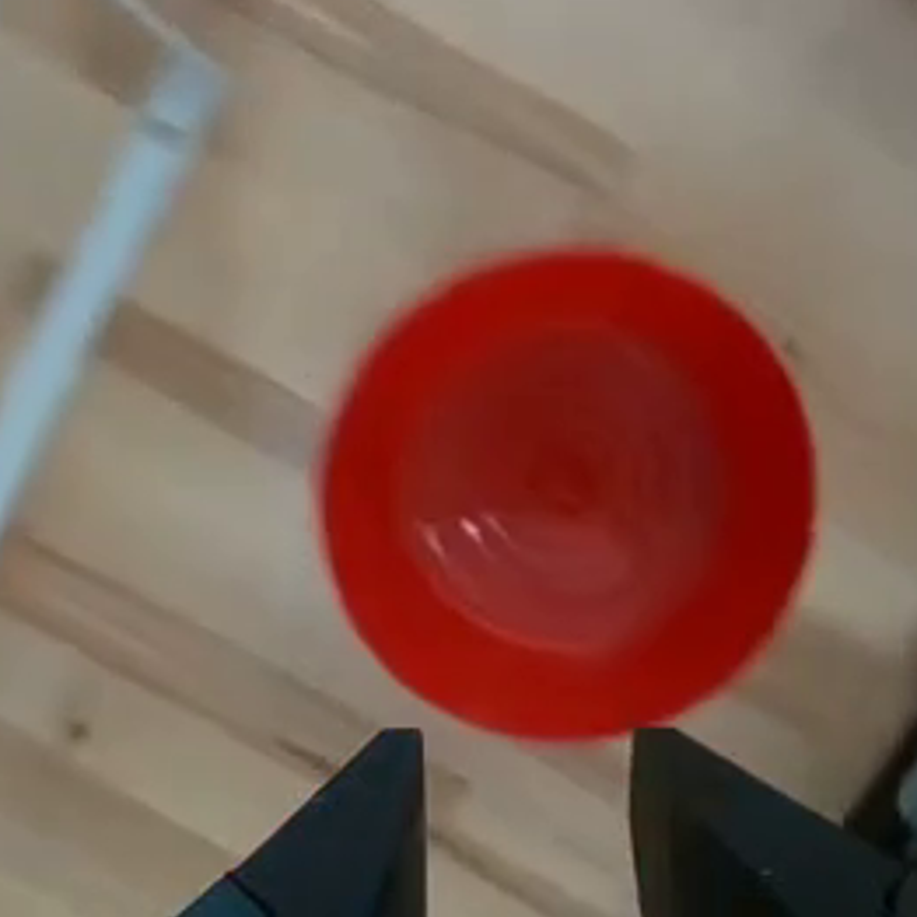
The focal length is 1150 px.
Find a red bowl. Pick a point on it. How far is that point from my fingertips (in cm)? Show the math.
Where the fingertips would meet: at (558, 791), depth ≈ 10.9 cm
Red bowl: at (565, 491), depth ≈ 31.0 cm
Ahead = object depth − fingertip depth = 31.0 − 10.9 = 20.1 cm
Right of the fingertips ≈ 2.1 cm
Down from the fingertips ≈ -4.7 cm
Distance = √(ahead² + right² + down²) = √(20.1² + 2.1² + (-4.7)²) = 20.7 cm
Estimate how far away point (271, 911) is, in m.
0.07
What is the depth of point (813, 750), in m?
0.32
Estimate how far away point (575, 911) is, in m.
0.34
